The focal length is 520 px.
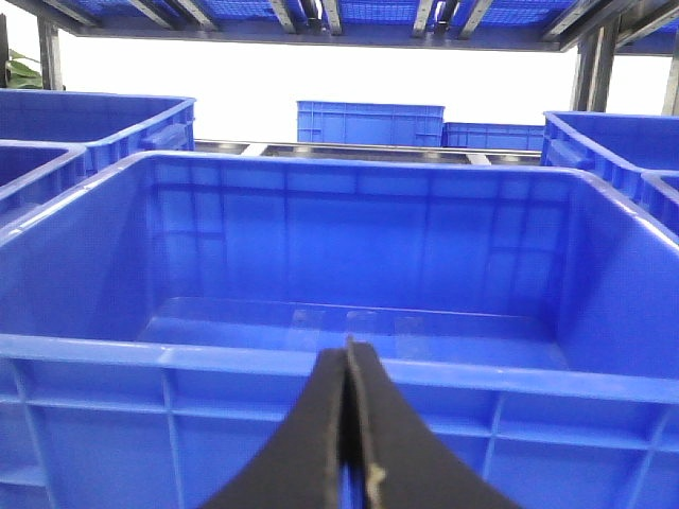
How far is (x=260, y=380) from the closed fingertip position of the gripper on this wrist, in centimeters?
10.9

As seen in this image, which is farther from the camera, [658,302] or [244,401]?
[658,302]

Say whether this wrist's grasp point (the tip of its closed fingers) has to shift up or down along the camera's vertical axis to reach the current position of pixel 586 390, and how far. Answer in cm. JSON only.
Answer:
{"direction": "down", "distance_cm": 2.6}

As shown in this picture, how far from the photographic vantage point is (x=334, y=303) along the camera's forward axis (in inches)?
21.74

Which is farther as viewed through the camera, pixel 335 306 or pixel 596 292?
pixel 335 306

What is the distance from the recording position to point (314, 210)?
513mm

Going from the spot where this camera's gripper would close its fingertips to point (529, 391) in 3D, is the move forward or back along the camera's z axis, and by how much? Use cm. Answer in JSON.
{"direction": "forward", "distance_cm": 8.9}

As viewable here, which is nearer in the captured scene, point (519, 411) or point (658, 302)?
point (519, 411)

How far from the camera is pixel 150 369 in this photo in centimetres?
21.8

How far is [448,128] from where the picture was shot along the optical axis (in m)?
1.83

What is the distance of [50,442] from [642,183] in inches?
19.39

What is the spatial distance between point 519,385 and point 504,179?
0.32 metres

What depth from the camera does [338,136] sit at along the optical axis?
153.2 centimetres

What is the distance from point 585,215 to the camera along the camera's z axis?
462mm

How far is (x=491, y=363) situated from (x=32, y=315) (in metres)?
0.37

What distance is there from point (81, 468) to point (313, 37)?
6.627ft

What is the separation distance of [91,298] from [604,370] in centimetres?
40.2

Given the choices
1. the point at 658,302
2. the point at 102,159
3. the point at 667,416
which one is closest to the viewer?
the point at 667,416

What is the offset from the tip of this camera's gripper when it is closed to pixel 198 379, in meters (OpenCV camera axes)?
(-0.060, 0.025, 0.103)

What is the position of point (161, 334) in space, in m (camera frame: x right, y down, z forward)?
(-0.167, 0.088, 0.503)

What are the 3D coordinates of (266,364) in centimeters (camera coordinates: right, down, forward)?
(-2.9, 5.0, 21.5)

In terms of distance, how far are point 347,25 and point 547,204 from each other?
1.73 meters

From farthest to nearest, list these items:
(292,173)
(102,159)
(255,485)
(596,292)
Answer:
(102,159), (292,173), (596,292), (255,485)

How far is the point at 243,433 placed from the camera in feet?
0.75

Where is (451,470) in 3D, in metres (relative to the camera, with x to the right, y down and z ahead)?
(0.015, 0.030, 0.069)

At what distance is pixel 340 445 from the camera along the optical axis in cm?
8.0

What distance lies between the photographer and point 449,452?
0.242 feet
